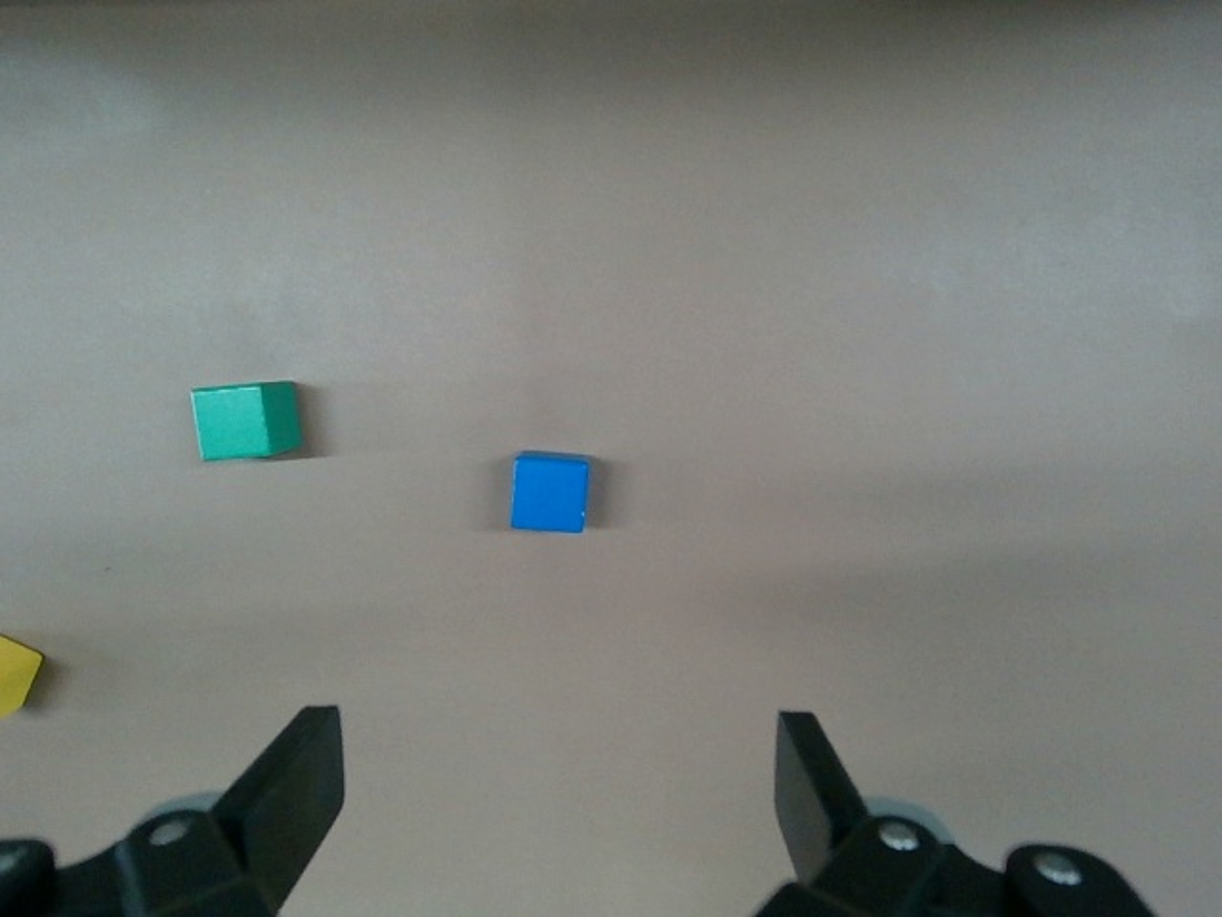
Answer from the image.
[request] To push the blue block @ (548, 478) away from the green cube @ (243, 421), which side of the blue block @ (548, 478) does my hand go on, right or left, from the camera's view?
[reply] left
[request] If the blue block @ (548, 478) and the green cube @ (243, 421) were packed in a box in reverse order from how the photo shows them, which side would the blue block @ (548, 478) be on, left or right?
[reply] left
